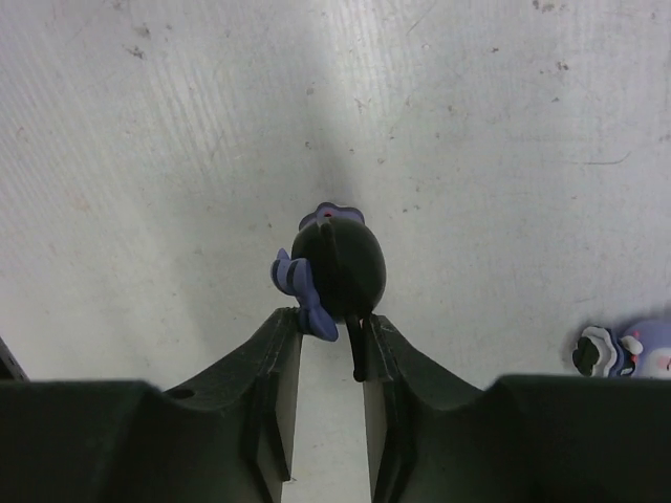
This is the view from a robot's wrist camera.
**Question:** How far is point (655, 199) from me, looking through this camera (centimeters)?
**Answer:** 18.4cm

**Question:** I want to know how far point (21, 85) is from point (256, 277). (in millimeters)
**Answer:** 116mm

